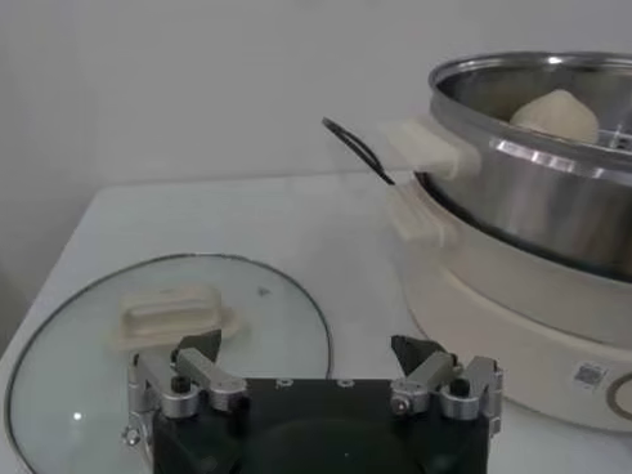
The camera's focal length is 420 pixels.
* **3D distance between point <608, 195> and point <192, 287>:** 30.5 cm.
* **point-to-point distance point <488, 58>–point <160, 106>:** 42.4 cm.
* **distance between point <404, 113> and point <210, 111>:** 29.7 cm.
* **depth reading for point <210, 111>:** 60.7 cm.
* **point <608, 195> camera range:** 26.0 cm.
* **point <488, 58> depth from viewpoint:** 42.1 cm.
